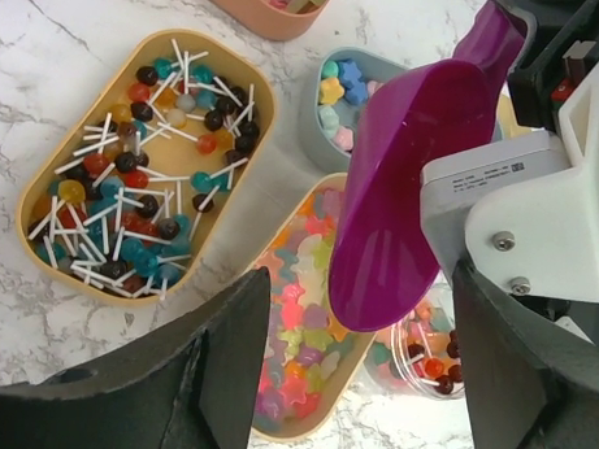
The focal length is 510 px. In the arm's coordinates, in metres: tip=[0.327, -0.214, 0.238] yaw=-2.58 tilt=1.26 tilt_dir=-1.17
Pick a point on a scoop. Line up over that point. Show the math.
Scoop: pixel (396, 199)
Going straight down, the gripper lands at: (337, 288)
Error right in the picture ≈ 0.018 m
Error up in the picture ≈ 0.031 m
Picture right, in the arm's axes = (cos(yaw), sin(yaw)) = (cos(-2.58), sin(-2.58)) = (-0.846, -0.533)
Picture up, in the arm's axes = (-sin(yaw), cos(yaw)) = (0.533, -0.846)
Move = error right × picture right + error up × picture up = 0.018 × (-0.846, -0.533) + 0.031 × (0.533, -0.846) = (0.001, -0.036) m
Goal = tip + move = (0.327, -0.214) + (0.001, -0.036) = (0.328, -0.250) m
Length of the move = √(0.001² + (-0.036)²) = 0.036 m
Already lined up (within 0.02 m)? 0.036 ≥ 0.02, so no
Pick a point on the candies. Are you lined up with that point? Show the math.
Candies: pixel (299, 343)
Going straight down, the gripper lands at: (337, 288)
Error right in the picture ≈ 0.057 m (as if seen from straight overhead; perspective puts the point's pixel left of the landing spot)
Error up in the picture ≈ 0.003 m
Picture right, in the arm's axes = (cos(yaw), sin(yaw)) = (cos(-2.58), sin(-2.58)) = (-0.846, -0.533)
Picture up, in the arm's axes = (-sin(yaw), cos(yaw)) = (0.533, -0.846)
Move = error right × picture right + error up × picture up = 0.057 × (-0.846, -0.533) + 0.003 × (0.533, -0.846) = (-0.047, -0.033) m
Goal = tip + move = (0.327, -0.214) + (-0.047, -0.033) = (0.280, -0.247) m
Length of the move = √((-0.047)² + (-0.033)²) = 0.057 m
Lined up (within 0.02 m)? 0.057 ≥ 0.02, so no
